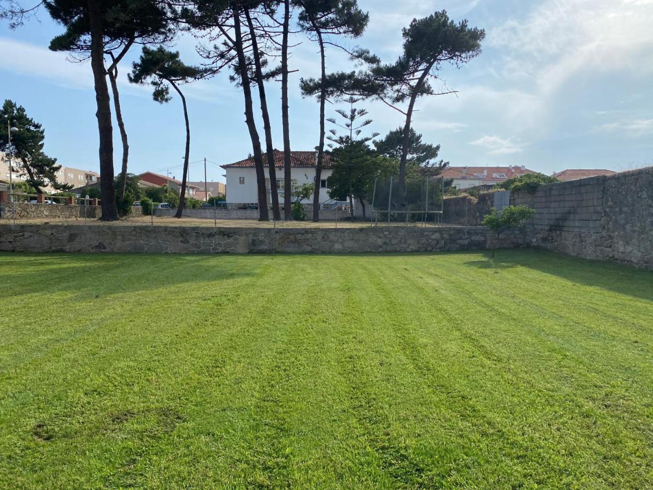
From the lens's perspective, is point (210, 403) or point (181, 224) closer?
point (210, 403)

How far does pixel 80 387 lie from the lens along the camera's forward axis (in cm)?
296

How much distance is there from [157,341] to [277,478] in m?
2.39

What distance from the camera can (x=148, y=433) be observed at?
243 centimetres

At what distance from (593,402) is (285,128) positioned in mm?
18131

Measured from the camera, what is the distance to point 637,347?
12.4 ft

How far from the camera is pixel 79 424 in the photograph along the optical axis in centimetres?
251

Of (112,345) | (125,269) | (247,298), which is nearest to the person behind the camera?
(112,345)

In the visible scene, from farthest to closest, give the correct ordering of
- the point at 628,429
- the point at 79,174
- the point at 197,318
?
the point at 79,174 → the point at 197,318 → the point at 628,429

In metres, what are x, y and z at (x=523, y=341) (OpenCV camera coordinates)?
(1.92, 0.93, 3.98)

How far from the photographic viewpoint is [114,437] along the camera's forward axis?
2387mm

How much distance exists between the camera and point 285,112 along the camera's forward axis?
19.0 meters

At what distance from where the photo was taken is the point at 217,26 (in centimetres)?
1638

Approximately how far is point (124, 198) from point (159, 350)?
19.4m

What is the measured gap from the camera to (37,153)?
33.9 m

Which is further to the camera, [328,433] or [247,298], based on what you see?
[247,298]

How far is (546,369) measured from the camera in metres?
3.27

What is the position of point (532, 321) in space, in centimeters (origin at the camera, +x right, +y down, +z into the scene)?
(234, 87, 466)

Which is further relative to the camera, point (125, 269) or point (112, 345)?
point (125, 269)

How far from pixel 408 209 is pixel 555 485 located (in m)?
14.7

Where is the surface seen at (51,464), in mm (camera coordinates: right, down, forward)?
(-1444, 1152, 2152)

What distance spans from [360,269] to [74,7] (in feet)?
47.5

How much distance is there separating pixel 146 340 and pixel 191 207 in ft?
126
